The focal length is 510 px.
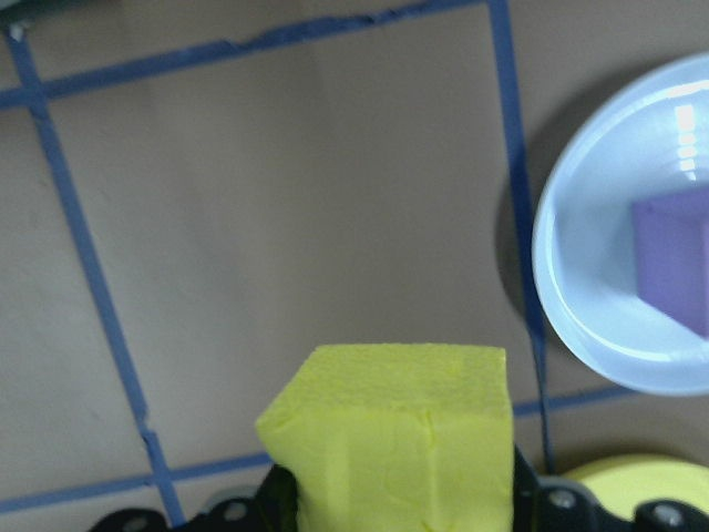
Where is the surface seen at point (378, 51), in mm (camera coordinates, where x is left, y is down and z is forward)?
(-10, -110, 263)

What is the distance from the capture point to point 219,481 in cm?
32.9

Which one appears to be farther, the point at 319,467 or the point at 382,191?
the point at 382,191

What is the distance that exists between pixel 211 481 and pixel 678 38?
37.1 centimetres

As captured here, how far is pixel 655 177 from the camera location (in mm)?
275

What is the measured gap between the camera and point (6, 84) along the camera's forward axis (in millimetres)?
265

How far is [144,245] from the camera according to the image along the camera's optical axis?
288 mm

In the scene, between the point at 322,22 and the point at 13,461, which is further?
the point at 13,461

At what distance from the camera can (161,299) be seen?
0.296 metres

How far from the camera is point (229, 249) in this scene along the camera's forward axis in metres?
0.289

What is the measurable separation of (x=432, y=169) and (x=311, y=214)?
0.071 metres

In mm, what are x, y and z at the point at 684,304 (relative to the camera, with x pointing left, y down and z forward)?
(-159, 19, 250)

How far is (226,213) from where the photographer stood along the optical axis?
0.284 m

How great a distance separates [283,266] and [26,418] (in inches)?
7.45

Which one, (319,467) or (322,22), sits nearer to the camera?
(319,467)

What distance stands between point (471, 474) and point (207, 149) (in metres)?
0.220

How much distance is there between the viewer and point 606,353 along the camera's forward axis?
296 millimetres

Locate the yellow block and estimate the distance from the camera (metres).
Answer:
(400,437), 0.118 metres
